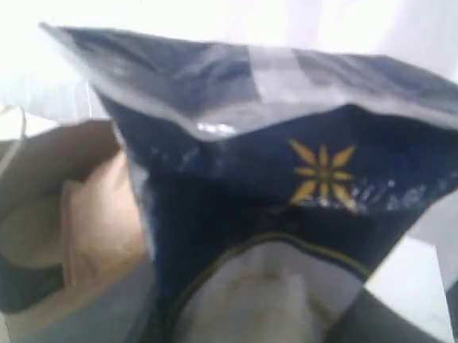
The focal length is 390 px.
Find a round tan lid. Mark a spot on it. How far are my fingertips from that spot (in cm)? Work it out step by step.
Where the fingertips would meet: pixel (238, 254), depth ≈ 12.0 cm
Round tan lid: pixel (23, 232), depth ≈ 38.1 cm
Ahead = object depth - fingertip depth = 38.1 - 12.0 = 26.1 cm
Right of the fingertips ≈ -20.8 cm
Down from the fingertips ≈ 4.8 cm
Distance = sqrt(ahead^2 + right^2 + down^2) = sqrt(26.1^2 + (-20.8)^2 + 4.8^2) = 33.7 cm
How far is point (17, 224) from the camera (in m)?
0.38
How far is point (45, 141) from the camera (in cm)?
39.6
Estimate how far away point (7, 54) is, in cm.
85.5
